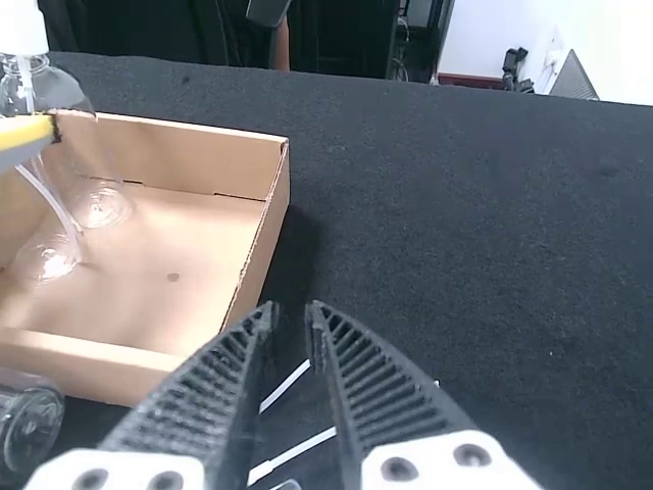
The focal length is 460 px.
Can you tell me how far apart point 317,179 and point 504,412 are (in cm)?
19.8

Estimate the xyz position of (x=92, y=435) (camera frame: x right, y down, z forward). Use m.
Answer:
(-0.108, 0.092, 0.221)

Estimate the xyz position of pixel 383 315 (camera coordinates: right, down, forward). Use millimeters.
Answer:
(37, 44, 272)

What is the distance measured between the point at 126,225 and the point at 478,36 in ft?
5.871

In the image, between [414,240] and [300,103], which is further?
[300,103]

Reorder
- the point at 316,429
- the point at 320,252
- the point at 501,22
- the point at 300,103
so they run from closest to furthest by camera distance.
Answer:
the point at 316,429 < the point at 320,252 < the point at 300,103 < the point at 501,22

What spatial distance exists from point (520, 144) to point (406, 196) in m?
0.120

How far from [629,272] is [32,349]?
13.18 inches

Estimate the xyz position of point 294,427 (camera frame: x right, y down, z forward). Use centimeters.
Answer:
(-1.3, 8.9, 22.2)

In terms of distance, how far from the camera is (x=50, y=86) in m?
0.234

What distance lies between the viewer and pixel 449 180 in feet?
1.152

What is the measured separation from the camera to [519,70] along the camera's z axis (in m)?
1.702

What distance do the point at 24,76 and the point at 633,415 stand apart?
0.346 metres

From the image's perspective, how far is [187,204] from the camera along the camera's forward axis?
327 mm

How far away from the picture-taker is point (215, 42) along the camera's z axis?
69.3 centimetres

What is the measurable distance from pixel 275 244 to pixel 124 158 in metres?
0.123

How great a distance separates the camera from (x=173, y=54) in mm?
697

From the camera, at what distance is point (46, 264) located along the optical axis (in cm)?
28.8

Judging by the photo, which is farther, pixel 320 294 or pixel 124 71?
pixel 124 71

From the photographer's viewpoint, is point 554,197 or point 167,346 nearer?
point 167,346

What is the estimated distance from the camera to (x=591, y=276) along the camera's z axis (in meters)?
0.293

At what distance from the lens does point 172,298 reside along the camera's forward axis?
0.905 ft

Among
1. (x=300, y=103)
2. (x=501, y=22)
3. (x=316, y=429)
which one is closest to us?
(x=316, y=429)
